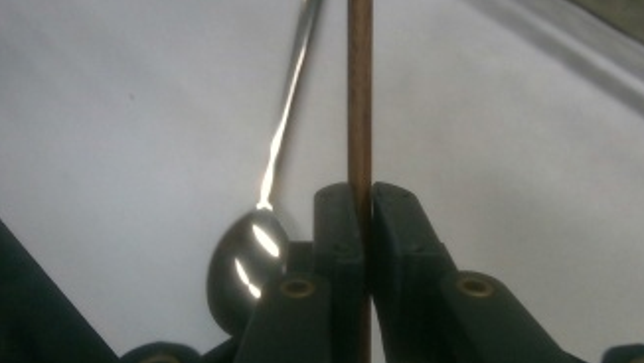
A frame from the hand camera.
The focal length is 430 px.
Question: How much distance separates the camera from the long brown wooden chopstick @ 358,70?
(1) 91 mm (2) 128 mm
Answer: (1)

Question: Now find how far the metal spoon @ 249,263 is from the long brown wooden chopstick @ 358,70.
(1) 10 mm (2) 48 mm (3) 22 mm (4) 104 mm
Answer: (4)

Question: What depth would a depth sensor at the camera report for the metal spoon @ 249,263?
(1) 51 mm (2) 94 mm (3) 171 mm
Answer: (3)

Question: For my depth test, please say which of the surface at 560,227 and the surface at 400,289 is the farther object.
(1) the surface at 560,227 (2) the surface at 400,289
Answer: (1)

